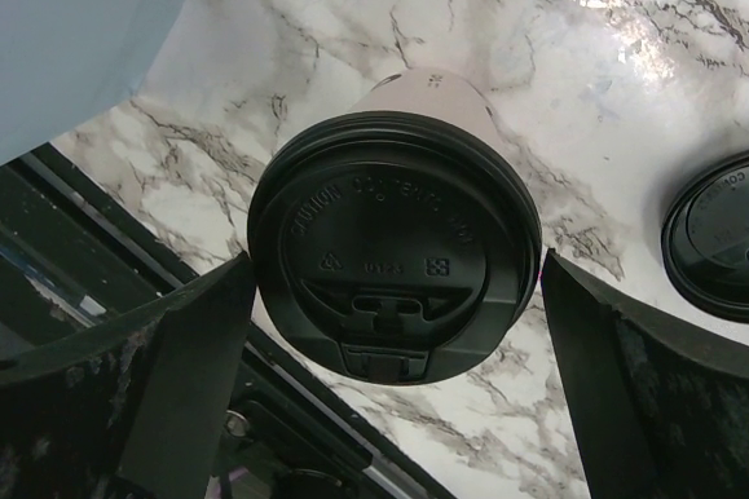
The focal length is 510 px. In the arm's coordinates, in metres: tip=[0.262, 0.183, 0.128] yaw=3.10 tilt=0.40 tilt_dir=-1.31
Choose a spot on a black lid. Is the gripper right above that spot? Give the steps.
Black lid: at (745, 229)
Going straight down, the gripper lands at: (396, 266)
Error right in the picture ≈ 0.154 m
Error up in the picture ≈ -0.042 m (measured in the arm's xy plane; from this camera angle, the point appears above the landing spot)
Picture right, in the arm's axes = (cos(yaw), sin(yaw)) = (cos(3.10), sin(3.10)) = (-0.999, 0.042)
Picture up, in the arm's axes = (-sin(yaw), cos(yaw)) = (-0.042, -0.999)
Move = error right × picture right + error up × picture up = 0.154 × (-0.999, 0.042) + (-0.042) × (-0.042, -0.999) = (-0.152, 0.048) m
Goal = tip + move = (0.262, 0.183) + (-0.152, 0.048) = (0.110, 0.231) m
Length of the move = √((-0.152)² + 0.048²) = 0.159 m
Lined up (within 0.02 m)? 0.159 ≥ 0.02, so no
